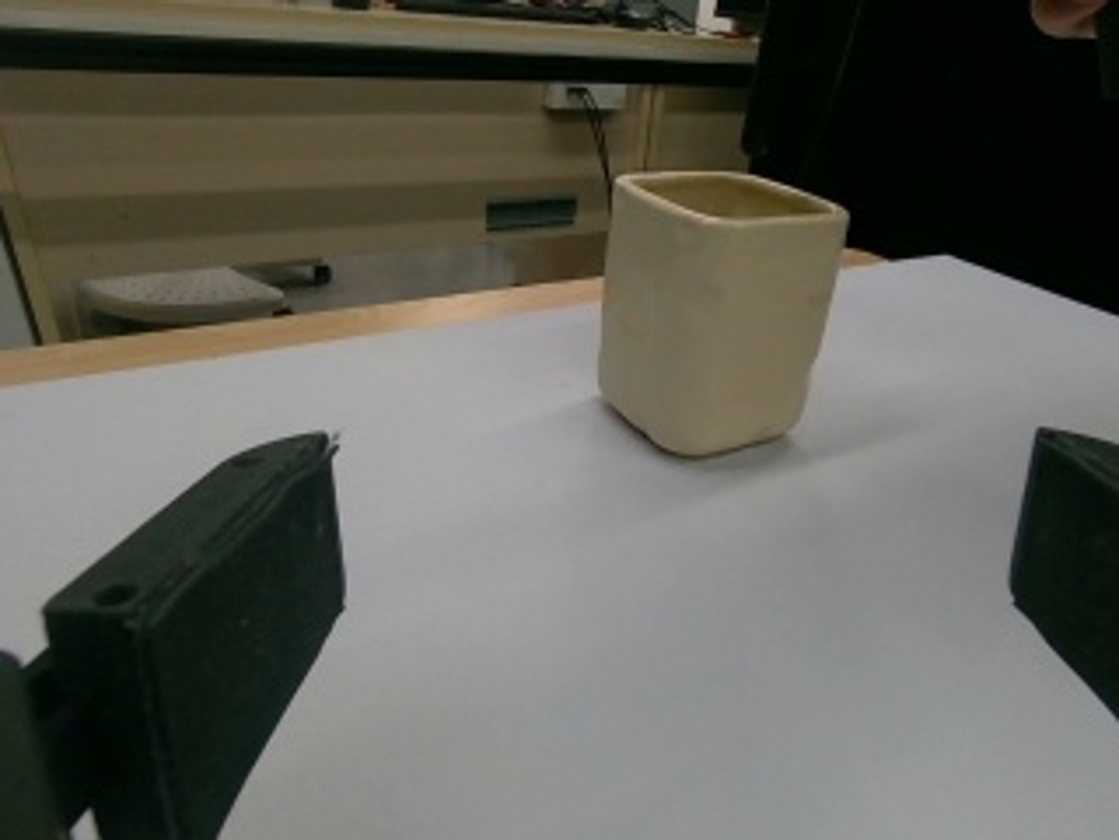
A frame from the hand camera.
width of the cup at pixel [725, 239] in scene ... 10 cm
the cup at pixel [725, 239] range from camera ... 28 cm
